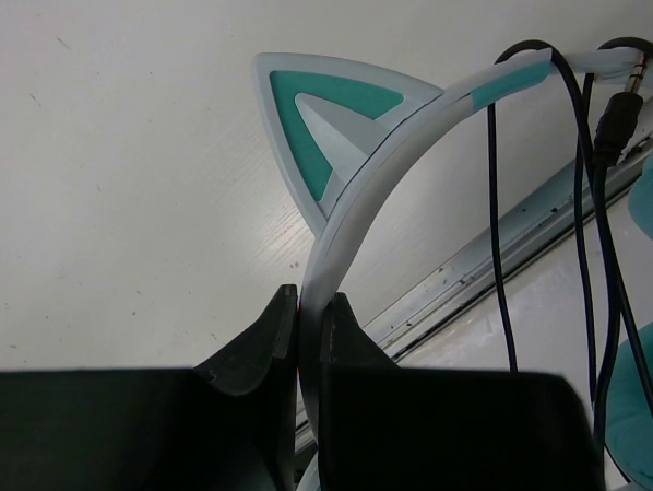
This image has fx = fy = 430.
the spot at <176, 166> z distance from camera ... 0.396 meters
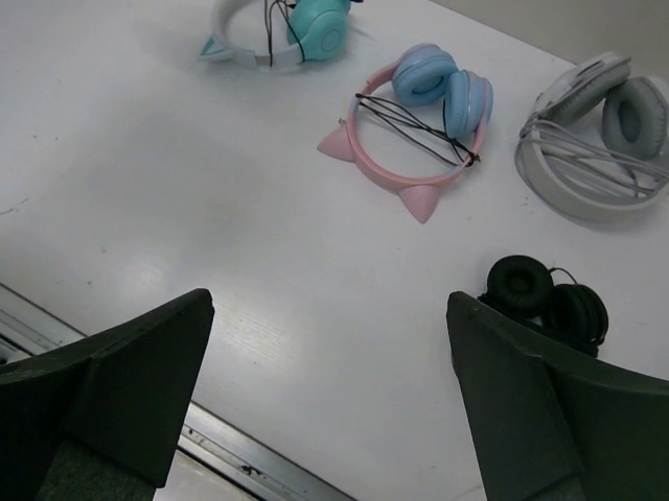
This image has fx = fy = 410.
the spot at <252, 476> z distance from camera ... 0.389 meters
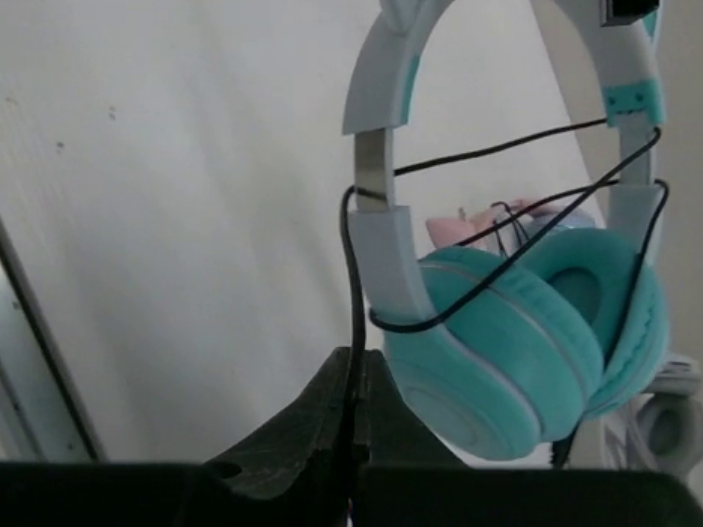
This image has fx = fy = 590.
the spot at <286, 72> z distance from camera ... 0.475 meters
